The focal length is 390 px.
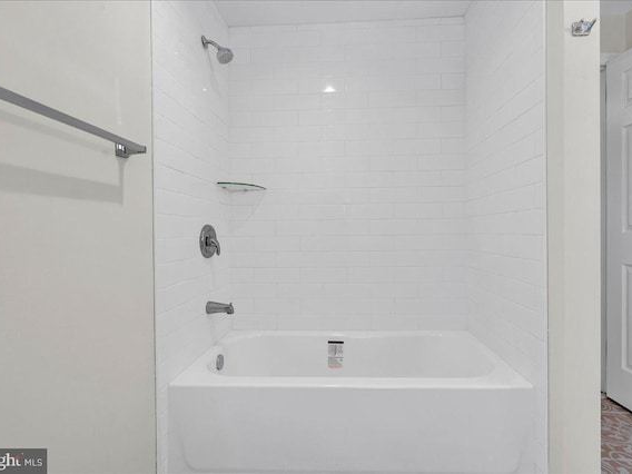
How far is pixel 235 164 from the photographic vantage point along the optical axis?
7.80 feet

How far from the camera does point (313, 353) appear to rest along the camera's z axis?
2.26m

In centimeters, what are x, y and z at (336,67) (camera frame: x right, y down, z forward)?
(12, -101, 231)

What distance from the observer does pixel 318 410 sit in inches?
57.4

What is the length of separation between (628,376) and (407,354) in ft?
4.92

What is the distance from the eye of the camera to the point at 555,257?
4.37 ft

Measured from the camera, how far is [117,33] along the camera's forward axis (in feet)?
4.03

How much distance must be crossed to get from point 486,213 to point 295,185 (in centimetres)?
108

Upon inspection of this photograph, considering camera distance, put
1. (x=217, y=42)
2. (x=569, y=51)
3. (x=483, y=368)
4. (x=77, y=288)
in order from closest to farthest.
(x=77, y=288) → (x=569, y=51) → (x=483, y=368) → (x=217, y=42)

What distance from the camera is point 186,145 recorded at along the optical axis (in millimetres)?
1738

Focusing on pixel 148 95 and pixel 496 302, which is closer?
pixel 148 95

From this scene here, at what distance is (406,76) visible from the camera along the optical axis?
7.46ft

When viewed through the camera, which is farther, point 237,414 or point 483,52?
point 483,52

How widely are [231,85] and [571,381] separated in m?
2.24

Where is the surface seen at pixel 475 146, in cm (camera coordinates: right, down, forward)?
(86, -49, 206)

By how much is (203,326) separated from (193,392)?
439mm

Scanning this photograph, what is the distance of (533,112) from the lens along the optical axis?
1.45 metres

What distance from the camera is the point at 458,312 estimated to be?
89.7 inches

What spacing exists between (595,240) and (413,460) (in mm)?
1012

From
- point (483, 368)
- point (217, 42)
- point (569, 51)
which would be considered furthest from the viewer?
point (217, 42)

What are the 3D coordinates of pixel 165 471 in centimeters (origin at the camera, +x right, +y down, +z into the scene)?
(-58, 90, 150)

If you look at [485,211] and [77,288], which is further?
[485,211]

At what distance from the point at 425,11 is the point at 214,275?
1880 millimetres
